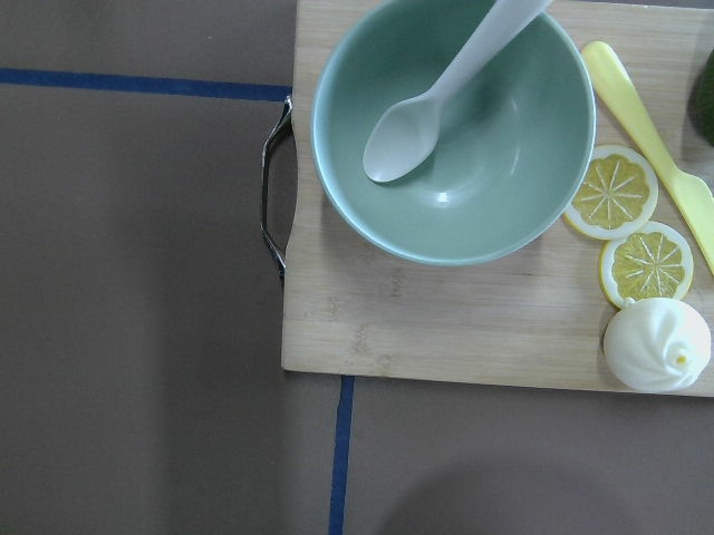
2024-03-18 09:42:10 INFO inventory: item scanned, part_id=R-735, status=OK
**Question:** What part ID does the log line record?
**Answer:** The part ID recorded is R-735.

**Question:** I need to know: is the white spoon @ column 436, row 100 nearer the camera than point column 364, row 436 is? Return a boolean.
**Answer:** True

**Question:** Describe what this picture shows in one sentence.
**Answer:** A bowl with a spoon in it sits on a wooden board beside two lemon slices, a yellow utensil and a white swirled object.

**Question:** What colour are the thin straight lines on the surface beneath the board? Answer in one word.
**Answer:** Blue

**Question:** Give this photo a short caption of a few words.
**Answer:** Bowl and lemon slices on board

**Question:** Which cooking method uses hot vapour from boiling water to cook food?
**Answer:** Steaming

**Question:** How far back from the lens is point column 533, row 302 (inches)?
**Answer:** 13.0 in

